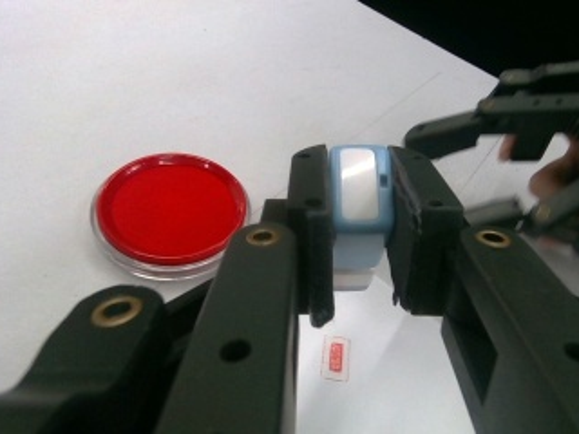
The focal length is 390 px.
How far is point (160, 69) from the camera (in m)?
0.302
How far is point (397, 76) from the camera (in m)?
0.396
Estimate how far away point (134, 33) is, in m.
0.322
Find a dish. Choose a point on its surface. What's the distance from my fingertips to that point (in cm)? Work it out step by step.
Where the fingertips would meet: pixel (346, 200), depth ≈ 10.8 cm
Dish: pixel (169, 210), depth ≈ 20.8 cm
Forward = object depth - fingertip depth = 20.8 - 10.8 = 10.0 cm
Right of the fingertips ≈ -9.0 cm
Down from the fingertips ≈ 0.1 cm
Distance = sqrt(forward^2 + right^2 + down^2) = sqrt(10.0^2 + (-9.0)^2 + 0.1^2) = 13.5 cm
